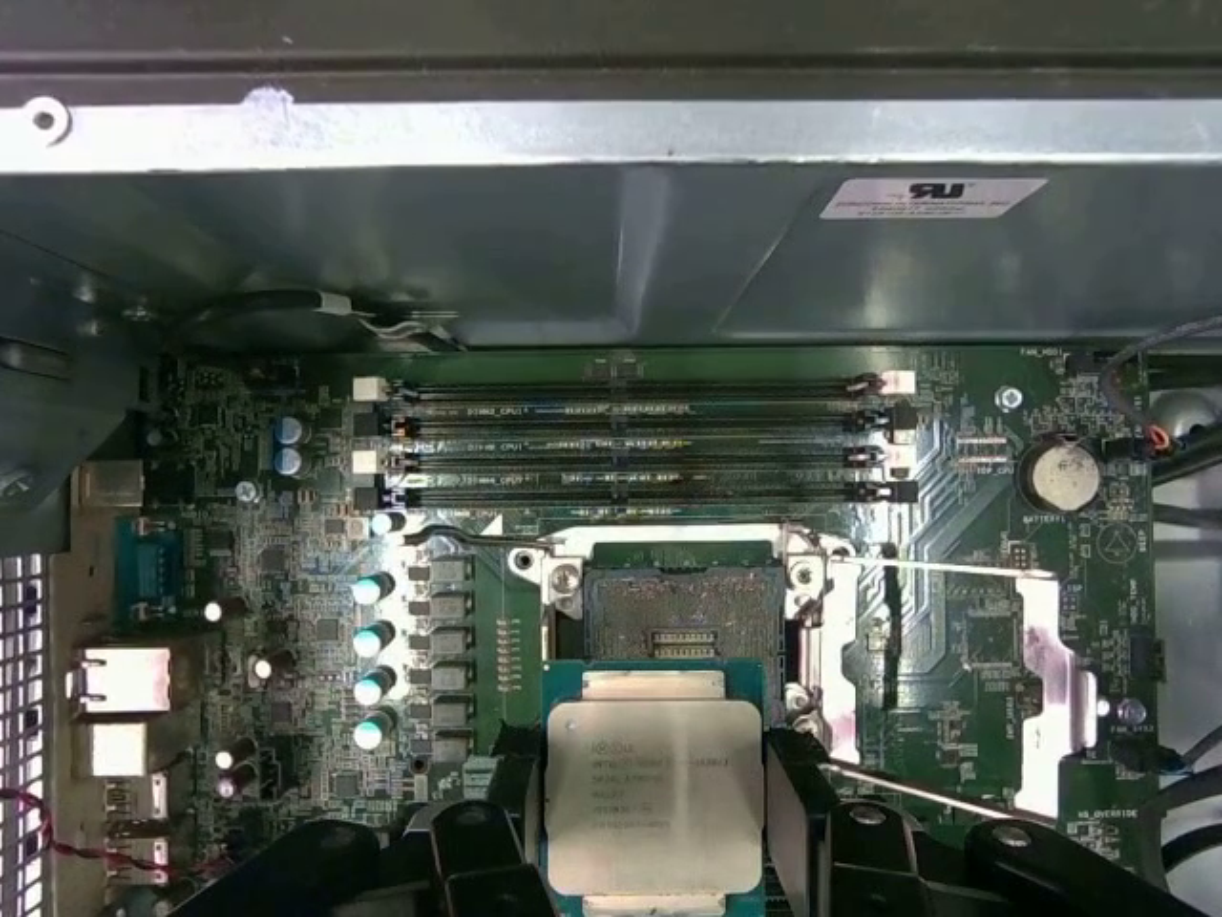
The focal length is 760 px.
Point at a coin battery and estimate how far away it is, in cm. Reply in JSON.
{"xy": [1054, 476], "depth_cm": 22.1}
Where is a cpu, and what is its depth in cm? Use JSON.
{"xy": [653, 788], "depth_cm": 14.9}
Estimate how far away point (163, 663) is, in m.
0.20
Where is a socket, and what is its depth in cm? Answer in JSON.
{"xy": [686, 612], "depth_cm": 22.2}
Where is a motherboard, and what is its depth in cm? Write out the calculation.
Position in the image: (251, 554)
Edges: (115, 604), (1152, 604)
Size in pixels = 1152 - 115 = 1037 px
Real size: about 30.6 cm
Depth = focal length * real size / size in pixels = 760 * 30.6 / 1037 = 22.4 cm
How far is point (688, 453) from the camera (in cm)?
22.4
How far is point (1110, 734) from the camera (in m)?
0.23
